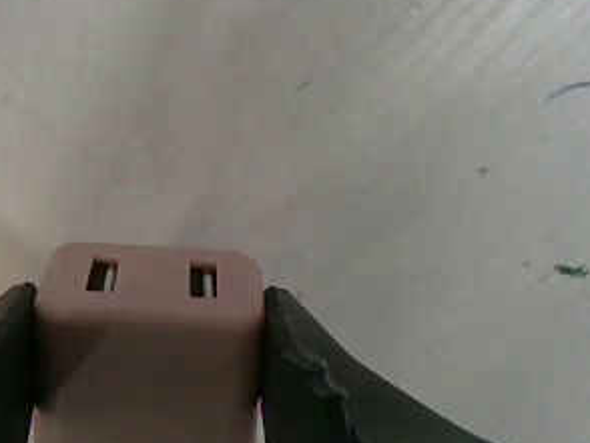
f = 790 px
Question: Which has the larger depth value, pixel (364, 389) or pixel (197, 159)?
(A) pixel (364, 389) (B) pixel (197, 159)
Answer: (B)

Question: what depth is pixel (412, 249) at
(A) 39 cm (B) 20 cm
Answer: (B)

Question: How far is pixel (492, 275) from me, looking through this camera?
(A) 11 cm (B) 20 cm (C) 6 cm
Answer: (B)

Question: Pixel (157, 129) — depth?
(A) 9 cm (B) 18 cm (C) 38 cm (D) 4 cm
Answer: (B)

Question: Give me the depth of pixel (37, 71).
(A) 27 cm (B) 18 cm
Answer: (B)

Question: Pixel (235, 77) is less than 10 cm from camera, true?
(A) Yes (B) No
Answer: (B)

